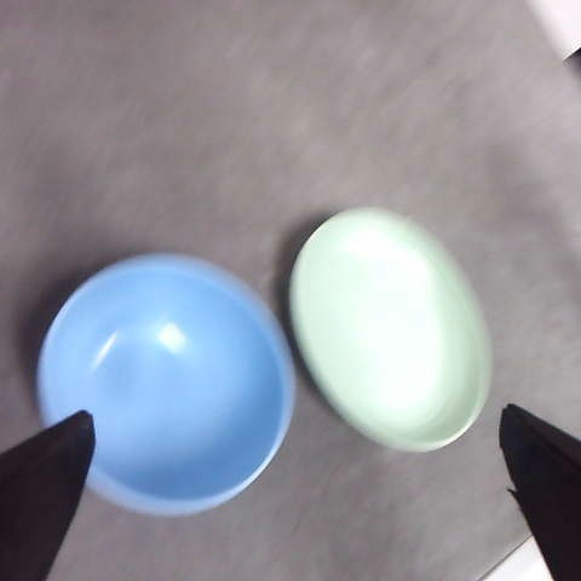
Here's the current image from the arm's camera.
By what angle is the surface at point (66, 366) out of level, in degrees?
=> Roughly 54°
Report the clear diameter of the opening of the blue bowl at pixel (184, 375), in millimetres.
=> Roughly 130 mm
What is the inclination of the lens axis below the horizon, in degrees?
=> Roughly 50°
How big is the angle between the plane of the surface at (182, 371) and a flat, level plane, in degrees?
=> Roughly 12°
